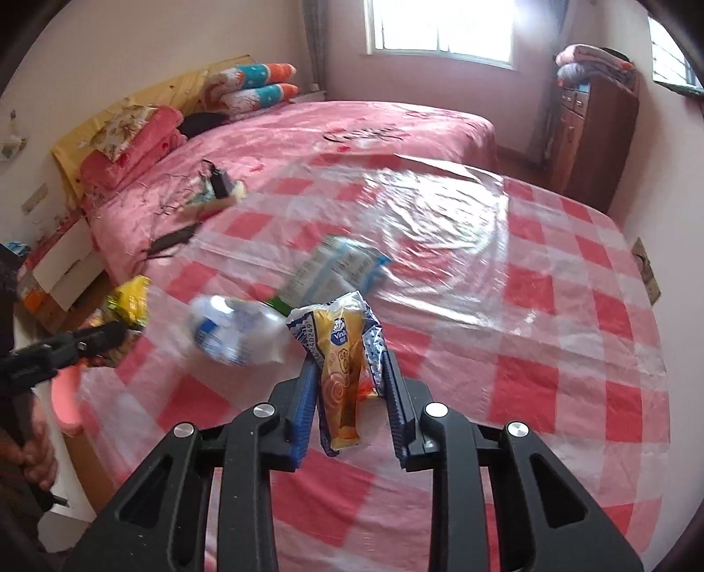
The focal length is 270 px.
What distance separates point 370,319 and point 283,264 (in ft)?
0.572

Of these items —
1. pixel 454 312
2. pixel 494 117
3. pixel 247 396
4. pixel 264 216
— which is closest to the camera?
pixel 247 396

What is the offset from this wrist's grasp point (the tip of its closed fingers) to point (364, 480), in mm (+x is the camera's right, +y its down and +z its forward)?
(5, 77, 5)

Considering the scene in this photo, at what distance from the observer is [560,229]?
0.926 ft

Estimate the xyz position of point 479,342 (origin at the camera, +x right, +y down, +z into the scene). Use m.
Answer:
(0.096, 0.040, 0.191)

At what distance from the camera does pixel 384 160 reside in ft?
1.398

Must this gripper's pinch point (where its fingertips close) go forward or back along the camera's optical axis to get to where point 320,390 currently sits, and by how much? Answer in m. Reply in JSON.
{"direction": "back", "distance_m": 0.023}

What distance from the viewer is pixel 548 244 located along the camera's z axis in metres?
0.263

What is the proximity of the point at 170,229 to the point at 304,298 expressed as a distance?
582 mm

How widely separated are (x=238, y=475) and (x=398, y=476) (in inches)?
4.76

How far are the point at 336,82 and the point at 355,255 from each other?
3044 mm

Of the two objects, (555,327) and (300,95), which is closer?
(555,327)

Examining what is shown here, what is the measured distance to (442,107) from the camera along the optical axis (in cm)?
200.6

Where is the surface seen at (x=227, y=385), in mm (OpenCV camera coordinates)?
(-97, 72, 182)

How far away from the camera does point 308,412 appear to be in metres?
0.085

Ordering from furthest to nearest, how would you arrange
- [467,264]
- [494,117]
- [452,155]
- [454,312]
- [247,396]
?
[494,117]
[452,155]
[467,264]
[454,312]
[247,396]

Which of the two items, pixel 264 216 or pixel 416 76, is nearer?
pixel 264 216

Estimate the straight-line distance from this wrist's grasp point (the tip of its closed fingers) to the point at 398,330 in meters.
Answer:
0.085

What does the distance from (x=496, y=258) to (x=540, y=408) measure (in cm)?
15.9

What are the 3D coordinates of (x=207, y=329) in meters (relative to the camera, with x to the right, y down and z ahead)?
(-0.115, 0.030, 0.189)

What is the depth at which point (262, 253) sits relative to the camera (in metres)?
0.286

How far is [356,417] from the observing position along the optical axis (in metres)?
0.104

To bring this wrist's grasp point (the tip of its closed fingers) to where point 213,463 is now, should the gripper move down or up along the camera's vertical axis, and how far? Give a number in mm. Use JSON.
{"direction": "down", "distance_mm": 18}

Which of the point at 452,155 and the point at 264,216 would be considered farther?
the point at 452,155

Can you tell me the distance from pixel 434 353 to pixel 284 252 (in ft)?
0.605

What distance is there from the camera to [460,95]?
1.840 meters

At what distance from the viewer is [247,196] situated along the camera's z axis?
395mm
